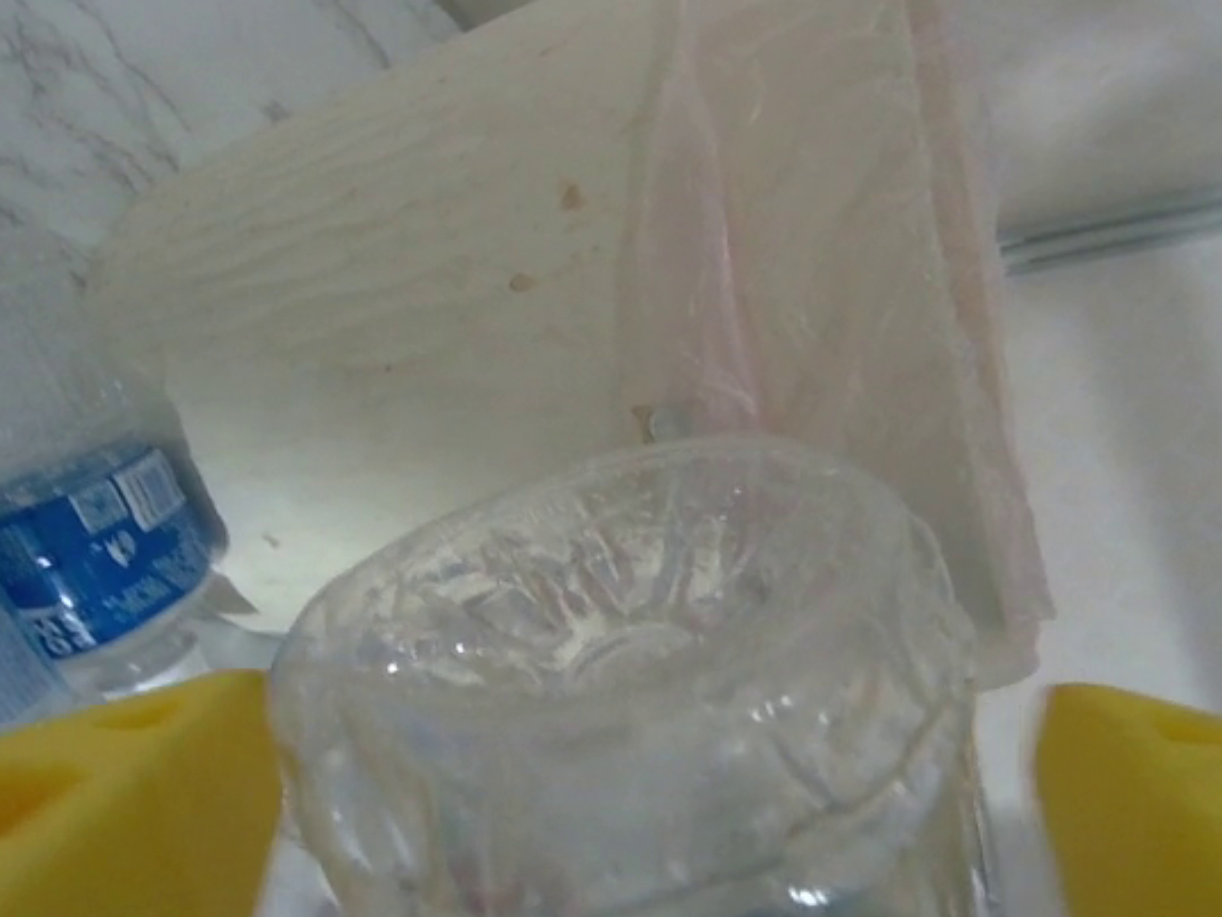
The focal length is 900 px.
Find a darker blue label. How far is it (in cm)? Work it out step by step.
Pixel: (94, 546)
Endpoints: (56, 475), (137, 625)
Span in the image = √((137 - 56)² + (625 - 475)²) = 170 px
Actual span ≈ 5.0 cm
Distance = focal length × actual span / span in the image = 900 × 5.0 / 170 = 26.5 cm
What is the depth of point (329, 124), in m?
0.290
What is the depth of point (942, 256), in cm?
18.4
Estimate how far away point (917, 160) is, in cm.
18.2
